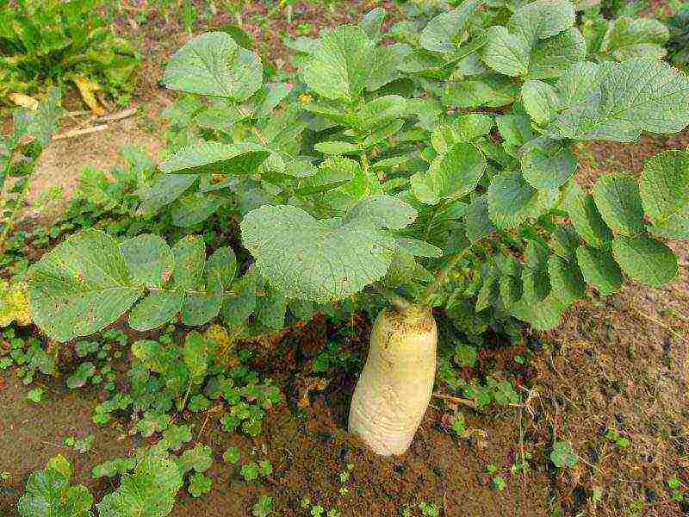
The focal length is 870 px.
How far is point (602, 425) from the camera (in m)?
1.042
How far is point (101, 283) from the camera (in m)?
0.804
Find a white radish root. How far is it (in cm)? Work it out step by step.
Pixel: (395, 380)
Edge pixels: (376, 452), (414, 308)
Size in pixels = sqrt((414 - 376)^2 + (452 - 308)^2) = 149 px
True size ≈ 16.1 cm
Depth = focal length * true size / size in pixels = 870 * 16.1 / 149 = 94.0 cm
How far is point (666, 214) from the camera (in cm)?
79.4
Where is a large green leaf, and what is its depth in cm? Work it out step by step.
Pixel: (315, 252)
Edge pixels: (243, 238), (389, 265)
Size in pixels = sqrt((389 - 243)^2 + (265 - 238)^2) = 148 px
True size ≈ 11.7 cm
Depth = focal length * true size / size in pixels = 870 * 11.7 / 148 = 68.8 cm
